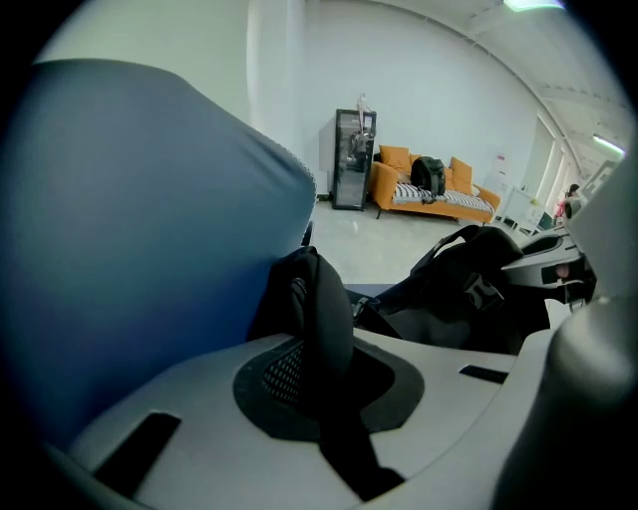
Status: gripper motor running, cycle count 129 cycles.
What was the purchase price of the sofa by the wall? The price of the sofa cannot be determined from the photo.
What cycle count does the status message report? The status message reports a cycle count of 129 cycles.
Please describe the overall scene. The scene is an indoor space with white walls, a pale floor and bright ceiling lights, seen through a lens with dark, rounded corners. An orange sofa holding cushions, a striped cover and a dark bag stands against the far wall beside a dark-framed cabinet. Closer to the camera are a large blue surface, a pale surface with black straps, and further black items to the right.
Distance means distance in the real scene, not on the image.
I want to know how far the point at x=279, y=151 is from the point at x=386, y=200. About 1.38 meters.
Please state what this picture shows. The picture shows a wide-angle view of a bright room, with a large blue surface on the left, black straps on a pale surface in the foreground, and an orange sofa and a dark cabinet by the far wall.
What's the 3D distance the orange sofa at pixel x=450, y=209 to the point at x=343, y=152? About 1.26 meters.
